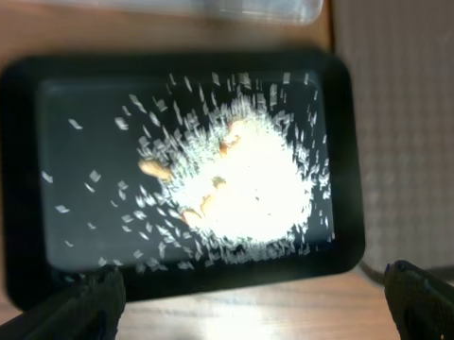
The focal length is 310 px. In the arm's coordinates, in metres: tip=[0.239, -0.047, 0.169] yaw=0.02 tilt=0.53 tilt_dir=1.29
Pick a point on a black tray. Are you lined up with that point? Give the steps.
Black tray: pixel (55, 88)
Going straight down, the gripper lands at: (215, 218)
Offset right in the picture ~ -0.135 m
Offset up in the picture ~ 0.108 m
Picture right, in the arm's axes = (cos(yaw), sin(yaw)) = (cos(0.02), sin(0.02)) = (1.000, 0.020)
Picture up, in the arm's axes = (-sin(yaw), cos(yaw)) = (-0.020, 1.000)
Move = offset right * picture right + offset up * picture up = -0.135 * (1.000, 0.020) + 0.108 * (-0.020, 1.000) = (-0.137, 0.105) m
New position = tip + move = (0.239, -0.047) + (-0.137, 0.105) = (0.102, 0.058) m
Length of the move = sqrt((-0.137)**2 + 0.105**2) = 0.173 m
Lined up (within 0.02 m)? 0.173 >= 0.02, so no
